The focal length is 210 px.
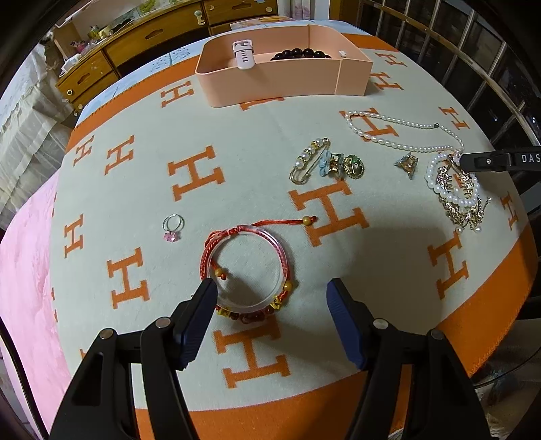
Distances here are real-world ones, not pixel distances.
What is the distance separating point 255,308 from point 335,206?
0.297 ft

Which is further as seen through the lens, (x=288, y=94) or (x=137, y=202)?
(x=288, y=94)

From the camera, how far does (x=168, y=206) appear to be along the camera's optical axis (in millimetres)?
158

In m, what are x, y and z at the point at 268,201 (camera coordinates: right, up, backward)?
(-0.001, 0.021, -0.152)

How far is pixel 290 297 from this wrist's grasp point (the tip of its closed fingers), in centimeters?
1.7

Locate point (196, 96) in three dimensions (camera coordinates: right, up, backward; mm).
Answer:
(-87, 160, -202)

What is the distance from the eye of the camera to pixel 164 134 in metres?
0.186

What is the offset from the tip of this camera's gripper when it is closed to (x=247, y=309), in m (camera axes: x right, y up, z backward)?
(-0.014, -0.017, 0.003)

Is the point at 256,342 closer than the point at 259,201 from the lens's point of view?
Yes

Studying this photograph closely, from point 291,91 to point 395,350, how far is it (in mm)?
226

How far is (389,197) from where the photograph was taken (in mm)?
145

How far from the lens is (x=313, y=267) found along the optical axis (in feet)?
0.443

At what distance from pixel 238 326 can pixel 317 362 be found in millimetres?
59

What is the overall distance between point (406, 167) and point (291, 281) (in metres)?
0.140

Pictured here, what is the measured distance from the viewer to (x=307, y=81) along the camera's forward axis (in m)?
0.167

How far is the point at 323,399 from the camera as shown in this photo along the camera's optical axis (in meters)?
0.106

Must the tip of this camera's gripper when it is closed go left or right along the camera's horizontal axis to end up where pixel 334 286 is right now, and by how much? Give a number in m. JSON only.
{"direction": "right", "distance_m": 0.034}

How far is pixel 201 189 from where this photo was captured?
0.160m

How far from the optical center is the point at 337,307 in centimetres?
9.6

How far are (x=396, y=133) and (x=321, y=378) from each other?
224 mm

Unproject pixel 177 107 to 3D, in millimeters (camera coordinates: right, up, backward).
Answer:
(-109, 146, -199)

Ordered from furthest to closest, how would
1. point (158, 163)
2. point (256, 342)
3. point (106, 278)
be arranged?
point (158, 163) → point (106, 278) → point (256, 342)

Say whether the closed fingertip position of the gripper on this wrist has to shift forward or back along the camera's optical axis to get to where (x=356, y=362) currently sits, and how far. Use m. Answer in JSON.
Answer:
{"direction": "back", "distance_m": 0.065}

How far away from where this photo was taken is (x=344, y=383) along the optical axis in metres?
0.108

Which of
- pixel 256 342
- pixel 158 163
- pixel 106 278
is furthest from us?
pixel 158 163

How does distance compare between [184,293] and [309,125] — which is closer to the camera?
[184,293]

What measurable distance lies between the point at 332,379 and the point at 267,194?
0.142 meters
